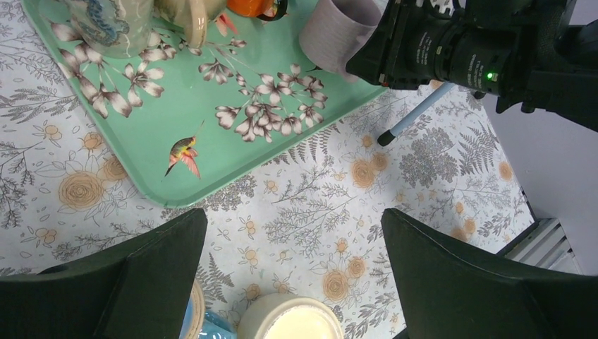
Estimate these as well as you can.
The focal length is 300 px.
how far is the green flowered tray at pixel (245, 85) in front of gripper along the direction its pointing
A. 119.6 cm
B. 58.0 cm
C. 28.1 cm
D. 13.6 cm
C. 28.1 cm
Relative to where the hand is now, is the green flowered tray left or right?
A. left
B. right
A. left
The mug at pixel (341, 25), left of the hand or right of it?
A. left
B. right
B. right
